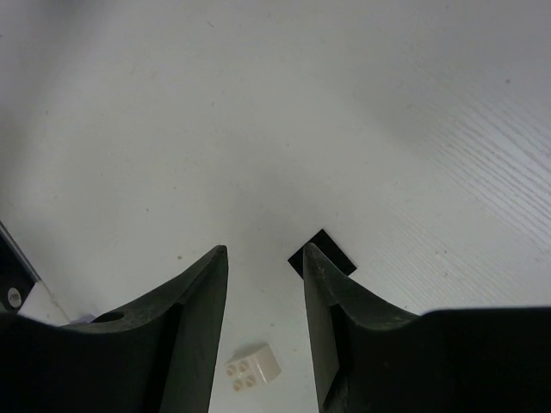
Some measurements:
Is the black square at x=322, y=240 within a radius of 39 cm around the gripper fingertips? -> yep
